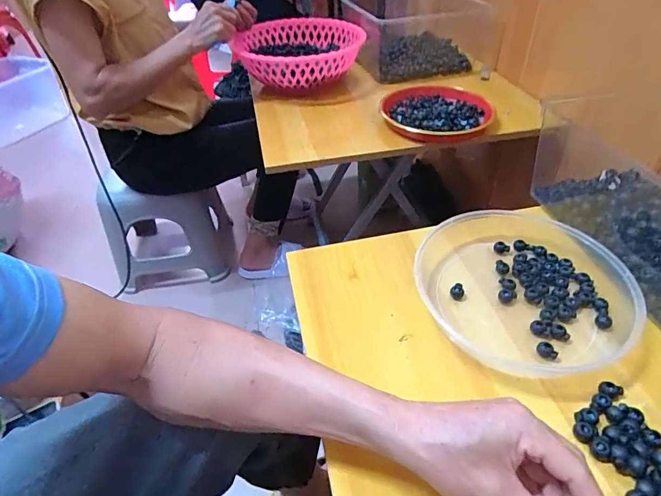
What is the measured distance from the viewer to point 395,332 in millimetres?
462

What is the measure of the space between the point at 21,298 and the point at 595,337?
0.509 meters

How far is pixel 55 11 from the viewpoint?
692 mm

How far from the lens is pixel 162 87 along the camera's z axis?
2.806 ft

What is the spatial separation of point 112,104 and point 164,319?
2.137ft

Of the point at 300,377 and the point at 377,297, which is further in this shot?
the point at 377,297

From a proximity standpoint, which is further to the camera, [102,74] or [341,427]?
[102,74]

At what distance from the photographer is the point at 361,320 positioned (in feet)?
1.569

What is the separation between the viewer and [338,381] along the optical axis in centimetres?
33.2

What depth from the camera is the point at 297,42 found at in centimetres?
105.3

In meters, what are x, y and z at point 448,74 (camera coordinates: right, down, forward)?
(0.294, -0.432, 1.015)

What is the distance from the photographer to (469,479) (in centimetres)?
27.5

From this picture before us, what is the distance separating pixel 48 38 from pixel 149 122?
0.700 ft

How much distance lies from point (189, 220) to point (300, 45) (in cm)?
53.4

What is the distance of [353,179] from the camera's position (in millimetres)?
1550

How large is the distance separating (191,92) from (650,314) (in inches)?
37.95

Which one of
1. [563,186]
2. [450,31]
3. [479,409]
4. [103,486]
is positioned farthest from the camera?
[450,31]

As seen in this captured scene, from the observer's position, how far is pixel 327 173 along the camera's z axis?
1.624m

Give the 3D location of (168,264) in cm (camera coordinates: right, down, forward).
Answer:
(-45.6, 4.5, 118.6)

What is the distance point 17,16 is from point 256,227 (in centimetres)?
207.7

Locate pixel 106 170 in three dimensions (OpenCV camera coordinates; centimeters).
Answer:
(-53.9, -18.6, 100.6)

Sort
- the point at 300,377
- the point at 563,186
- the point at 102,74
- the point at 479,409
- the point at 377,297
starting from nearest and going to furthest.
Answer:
the point at 479,409 < the point at 300,377 < the point at 377,297 < the point at 563,186 < the point at 102,74

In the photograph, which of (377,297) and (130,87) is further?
(130,87)
